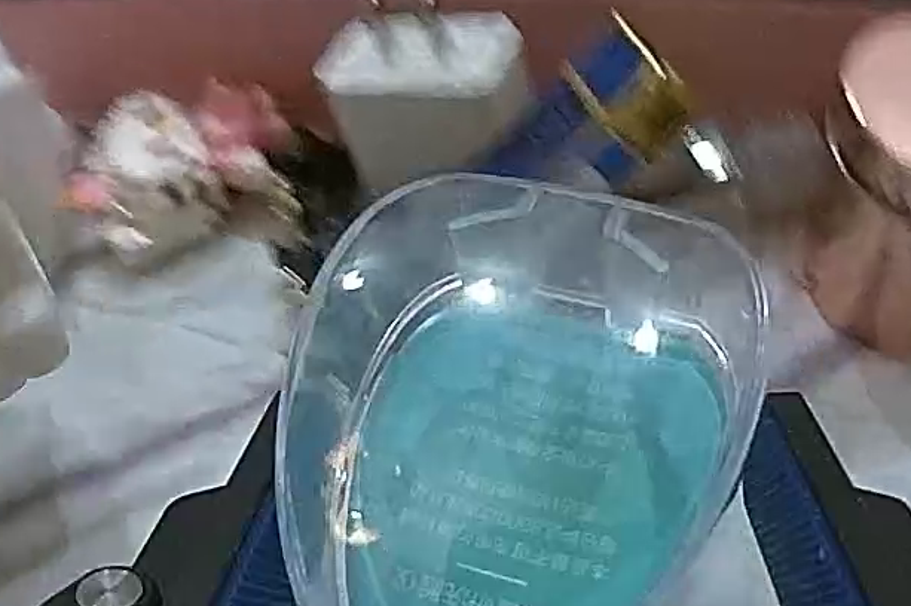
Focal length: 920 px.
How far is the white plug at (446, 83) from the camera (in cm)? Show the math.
Physical size ≈ 4.2 cm
Endpoints: (333, 118), (524, 60)
Size in pixels = sqrt((524 - 333)^2 + (118 - 60)^2) = 200 px
Depth = focal length * physical size / size in pixels = 920 * 4.2 / 200 = 19.3 cm
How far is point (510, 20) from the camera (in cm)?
18.8
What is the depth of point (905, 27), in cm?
16.2
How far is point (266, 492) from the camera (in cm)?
9.4
